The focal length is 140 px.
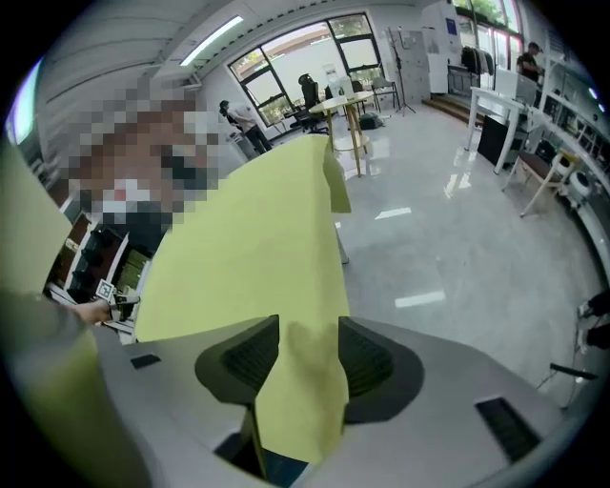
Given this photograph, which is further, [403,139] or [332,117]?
[332,117]

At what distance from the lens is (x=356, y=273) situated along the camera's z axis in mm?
1156

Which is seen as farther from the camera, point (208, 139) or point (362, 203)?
point (208, 139)

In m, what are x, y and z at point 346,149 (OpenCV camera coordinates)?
(0.495, -1.194, 1.516)

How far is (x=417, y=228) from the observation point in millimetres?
1106

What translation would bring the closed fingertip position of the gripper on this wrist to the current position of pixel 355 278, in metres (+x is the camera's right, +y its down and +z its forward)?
(0.419, 0.190, 1.027)

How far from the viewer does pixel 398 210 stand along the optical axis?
127.5 cm

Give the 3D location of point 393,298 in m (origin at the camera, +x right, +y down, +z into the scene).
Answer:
(0.642, 0.365, 0.942)

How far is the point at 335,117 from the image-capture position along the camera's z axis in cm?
360.7

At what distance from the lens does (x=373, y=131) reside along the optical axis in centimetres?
230.8

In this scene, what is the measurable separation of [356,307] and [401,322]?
1.113 feet

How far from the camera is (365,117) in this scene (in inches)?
86.85

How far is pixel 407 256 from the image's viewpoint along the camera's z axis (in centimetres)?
104.0

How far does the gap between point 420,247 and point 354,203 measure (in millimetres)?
825

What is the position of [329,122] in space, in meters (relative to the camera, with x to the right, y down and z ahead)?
(0.288, -1.503, 1.406)

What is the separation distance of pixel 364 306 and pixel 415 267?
19.76 inches

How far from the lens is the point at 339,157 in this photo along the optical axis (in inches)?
85.40

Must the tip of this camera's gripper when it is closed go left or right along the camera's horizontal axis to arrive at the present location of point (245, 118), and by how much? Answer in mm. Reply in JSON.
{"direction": "left", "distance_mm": 1406}

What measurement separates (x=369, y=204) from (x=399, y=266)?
2.448ft

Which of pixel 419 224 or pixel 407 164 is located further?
pixel 407 164

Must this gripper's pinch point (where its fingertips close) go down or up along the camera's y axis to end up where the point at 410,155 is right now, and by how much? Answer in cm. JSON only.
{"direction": "up", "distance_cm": 136.0}

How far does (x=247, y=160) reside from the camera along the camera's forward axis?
415.6 centimetres

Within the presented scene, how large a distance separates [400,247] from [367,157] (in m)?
1.588

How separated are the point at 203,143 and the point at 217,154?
624 millimetres

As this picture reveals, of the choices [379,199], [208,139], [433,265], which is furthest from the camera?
[208,139]

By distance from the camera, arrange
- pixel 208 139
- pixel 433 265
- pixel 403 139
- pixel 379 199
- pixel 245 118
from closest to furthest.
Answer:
1. pixel 433 265
2. pixel 379 199
3. pixel 403 139
4. pixel 245 118
5. pixel 208 139

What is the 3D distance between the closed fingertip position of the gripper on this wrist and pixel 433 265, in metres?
1.286
